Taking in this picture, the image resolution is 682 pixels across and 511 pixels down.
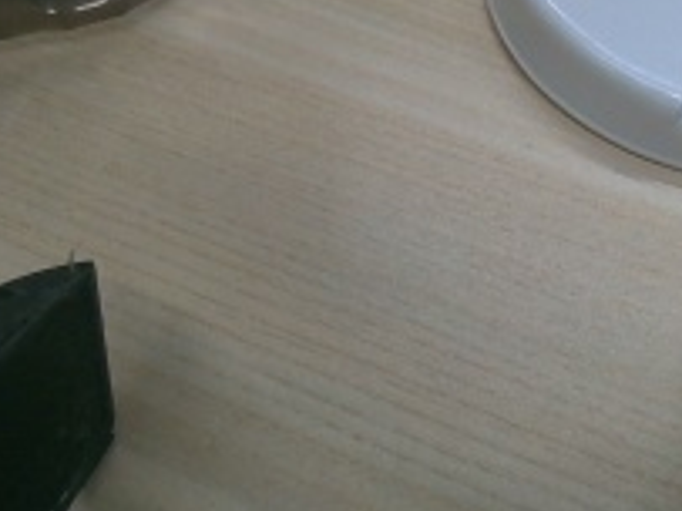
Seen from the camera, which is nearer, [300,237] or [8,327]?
[8,327]

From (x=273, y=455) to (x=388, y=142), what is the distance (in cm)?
5.1

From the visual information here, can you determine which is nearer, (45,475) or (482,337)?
(45,475)

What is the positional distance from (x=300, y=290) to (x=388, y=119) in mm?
33

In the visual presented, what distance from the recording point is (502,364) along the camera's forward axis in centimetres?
10.0

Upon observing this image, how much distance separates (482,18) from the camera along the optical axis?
0.418ft

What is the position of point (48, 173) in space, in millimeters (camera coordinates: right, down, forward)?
(-46, -13, 118)

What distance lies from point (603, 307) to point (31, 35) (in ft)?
0.351

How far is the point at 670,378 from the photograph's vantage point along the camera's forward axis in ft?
0.319

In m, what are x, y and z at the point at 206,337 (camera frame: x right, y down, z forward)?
(-0.019, 0.012, 0.104)

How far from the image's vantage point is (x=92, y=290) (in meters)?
0.079

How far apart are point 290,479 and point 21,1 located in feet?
0.301

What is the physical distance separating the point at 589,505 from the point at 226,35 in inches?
3.74

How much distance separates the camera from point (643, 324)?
0.101 meters

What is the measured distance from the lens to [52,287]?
7.4 cm

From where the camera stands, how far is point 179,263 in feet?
0.361

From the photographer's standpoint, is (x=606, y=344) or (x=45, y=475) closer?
(x=45, y=475)

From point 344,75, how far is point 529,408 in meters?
0.062

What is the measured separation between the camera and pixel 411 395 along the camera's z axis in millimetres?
99

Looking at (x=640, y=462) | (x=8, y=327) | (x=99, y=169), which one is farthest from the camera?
(x=99, y=169)

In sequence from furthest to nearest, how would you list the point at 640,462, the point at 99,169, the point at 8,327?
the point at 99,169, the point at 640,462, the point at 8,327

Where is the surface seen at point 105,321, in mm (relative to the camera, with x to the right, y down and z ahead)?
(-33, 9, 106)

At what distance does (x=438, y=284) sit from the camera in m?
0.106
